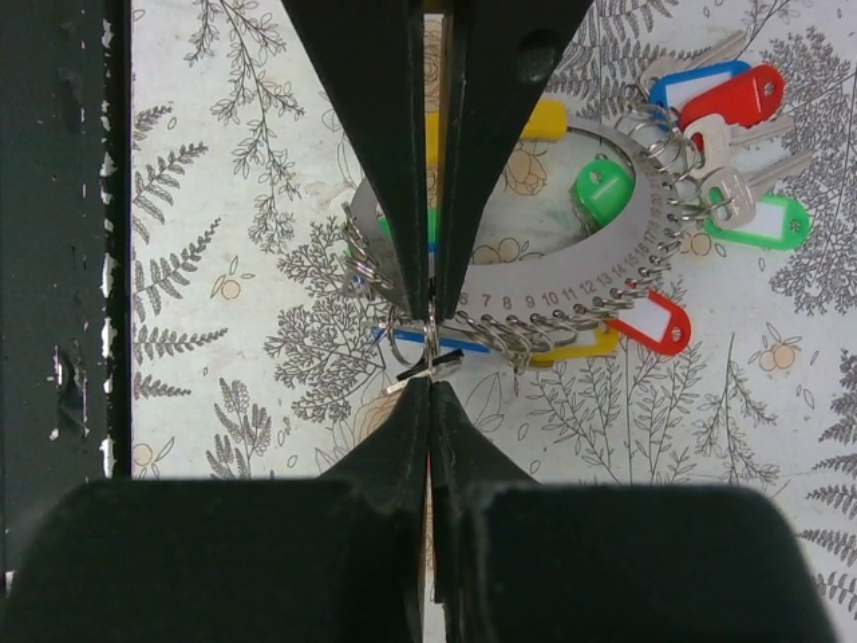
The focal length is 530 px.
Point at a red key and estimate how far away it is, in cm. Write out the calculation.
Pixel: (747, 99)
Edges: (722, 83), (744, 126)
Span in pixels = √((744 - 722)² + (126 - 83)²) = 48 px
True span ≈ 2.0 cm
Depth = focal length · true span / span in pixels = 530 · 2.0 / 48 = 22.1 cm
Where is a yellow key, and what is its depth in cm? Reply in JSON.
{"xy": [545, 126], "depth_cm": 20.8}
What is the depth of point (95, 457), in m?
0.200
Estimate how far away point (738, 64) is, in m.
0.211
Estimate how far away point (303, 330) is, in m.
0.206
